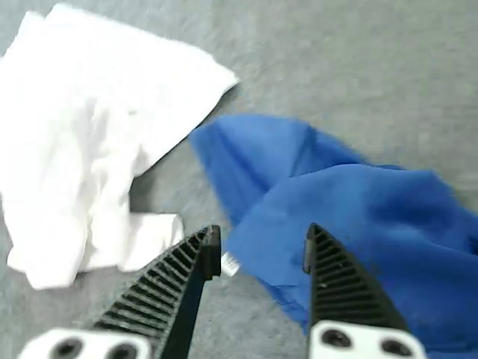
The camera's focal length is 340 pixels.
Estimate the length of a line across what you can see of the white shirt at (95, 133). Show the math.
Real size ~ 23.9 cm
Edges: (41, 289), (133, 28)
Apparent size = sqrt((133 - 41)**2 + (289 - 28)**2) = 277 px
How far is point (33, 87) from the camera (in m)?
0.30
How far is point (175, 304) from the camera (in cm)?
9.0
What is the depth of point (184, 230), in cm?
27.4
